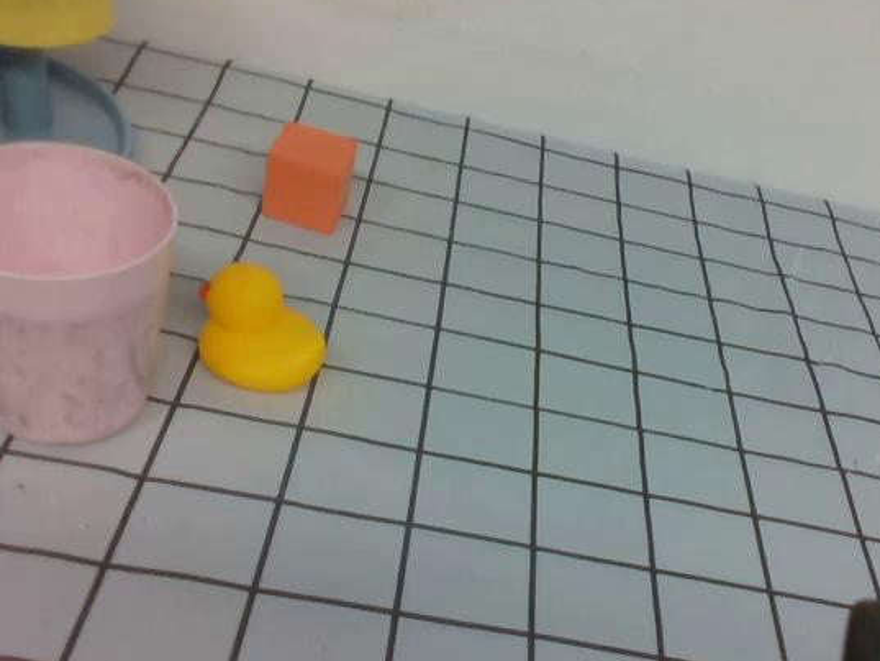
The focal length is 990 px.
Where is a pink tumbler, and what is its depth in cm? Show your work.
Position in the image: (89, 220)
Edge pixels: (88, 148), (88, 440)
Size in pixels = 440 − 148 = 292 px
Real size ≈ 9.4 cm
Distance = focal length × real size ÷ size in pixels = 990 × 9.4 ÷ 292 = 31.9 cm
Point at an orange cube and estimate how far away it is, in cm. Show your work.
Position in the image: (312, 159)
Edge pixels: (294, 224), (321, 130)
Size in pixels = √((321 − 294)² + (224 − 130)²) = 98 px
Real size ≈ 4.2 cm
Distance = focal length × real size ÷ size in pixels = 990 × 4.2 ÷ 98 = 42.4 cm
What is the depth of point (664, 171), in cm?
56.3
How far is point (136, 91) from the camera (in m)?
0.472
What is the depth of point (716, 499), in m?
0.388
